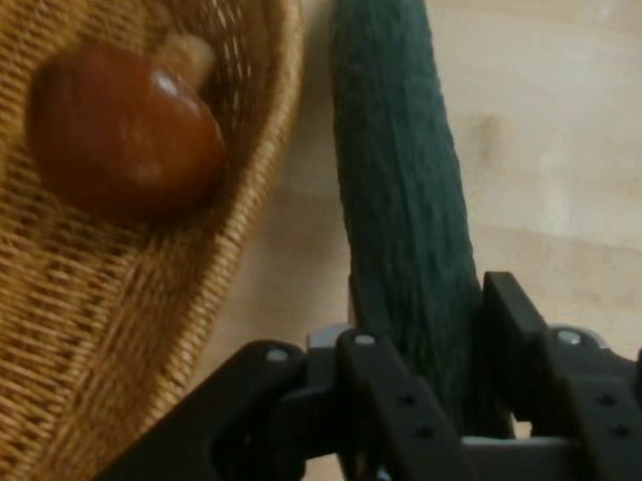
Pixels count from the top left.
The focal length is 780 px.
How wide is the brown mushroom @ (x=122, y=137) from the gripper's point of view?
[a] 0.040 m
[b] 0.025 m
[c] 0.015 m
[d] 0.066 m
[d]
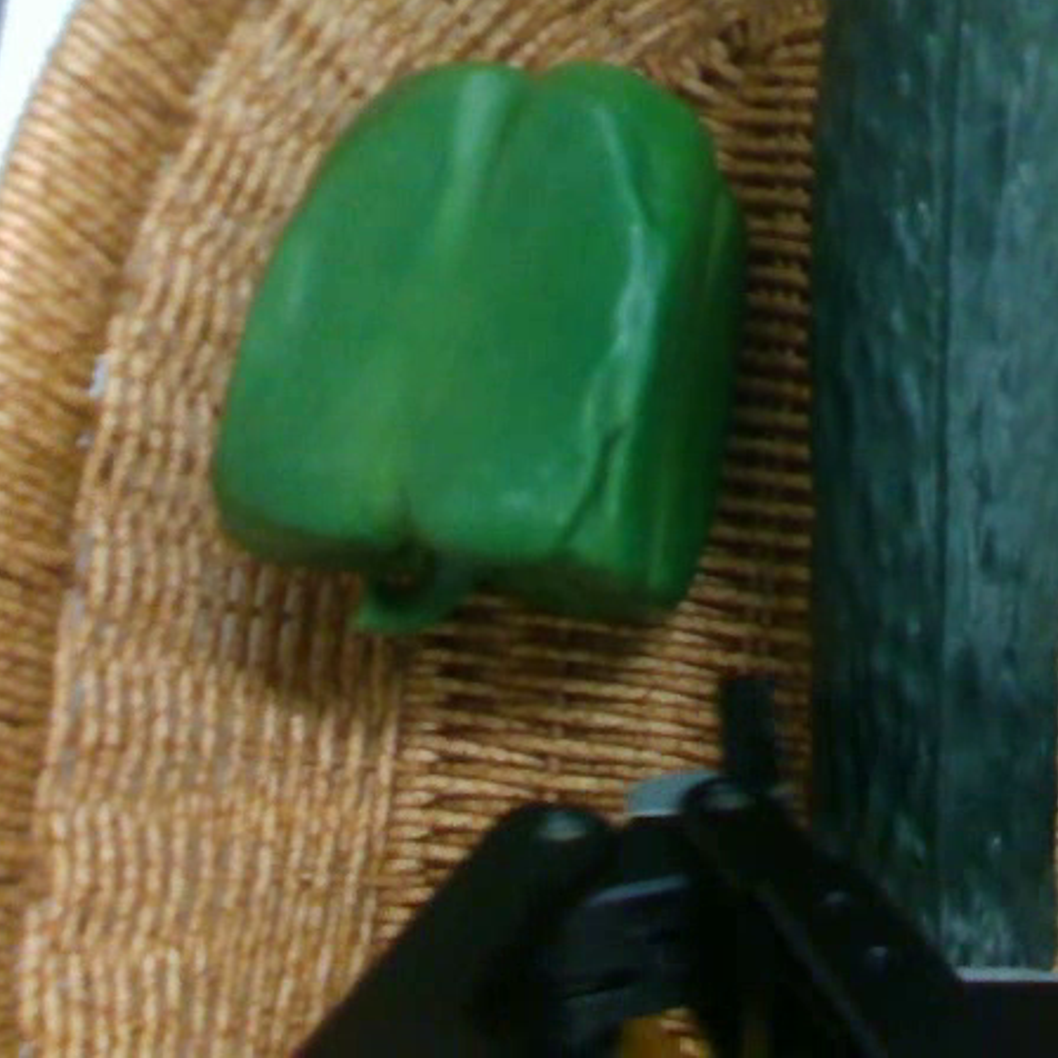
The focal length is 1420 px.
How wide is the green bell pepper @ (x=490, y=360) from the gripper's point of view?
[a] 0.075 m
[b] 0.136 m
[a]
